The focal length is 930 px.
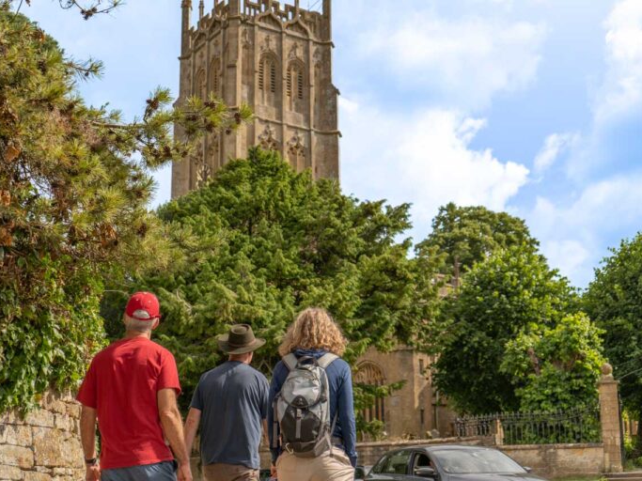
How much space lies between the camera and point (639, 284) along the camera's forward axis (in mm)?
35212

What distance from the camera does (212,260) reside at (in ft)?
87.7

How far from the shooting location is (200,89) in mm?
70103

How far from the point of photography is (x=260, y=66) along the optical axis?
68.5m

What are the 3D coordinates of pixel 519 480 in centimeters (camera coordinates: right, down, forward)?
(255, 308, 1192)

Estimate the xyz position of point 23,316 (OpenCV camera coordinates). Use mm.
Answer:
(-3602, 918, 11200)

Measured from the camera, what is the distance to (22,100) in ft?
33.4

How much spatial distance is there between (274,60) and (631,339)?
41.1 meters

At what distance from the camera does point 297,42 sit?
231ft

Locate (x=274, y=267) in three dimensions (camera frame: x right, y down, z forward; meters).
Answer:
(-1.38, 0.78, 27.11)

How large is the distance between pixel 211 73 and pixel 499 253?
37.1 m

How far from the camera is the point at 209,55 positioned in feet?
228

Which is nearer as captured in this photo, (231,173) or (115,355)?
(115,355)

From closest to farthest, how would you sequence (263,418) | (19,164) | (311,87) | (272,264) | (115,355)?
1. (115,355)
2. (263,418)
3. (19,164)
4. (272,264)
5. (311,87)

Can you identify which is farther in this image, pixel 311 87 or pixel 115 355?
pixel 311 87

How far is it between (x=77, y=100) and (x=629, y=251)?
29683 mm

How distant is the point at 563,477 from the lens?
24.3 meters

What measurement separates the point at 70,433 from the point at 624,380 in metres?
26.9

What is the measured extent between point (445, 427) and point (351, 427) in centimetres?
4566

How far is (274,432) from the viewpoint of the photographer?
19.7ft

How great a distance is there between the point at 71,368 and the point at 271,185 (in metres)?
19.3

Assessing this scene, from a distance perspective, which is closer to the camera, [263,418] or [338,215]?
[263,418]

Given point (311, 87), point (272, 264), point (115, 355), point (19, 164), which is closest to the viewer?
point (115, 355)
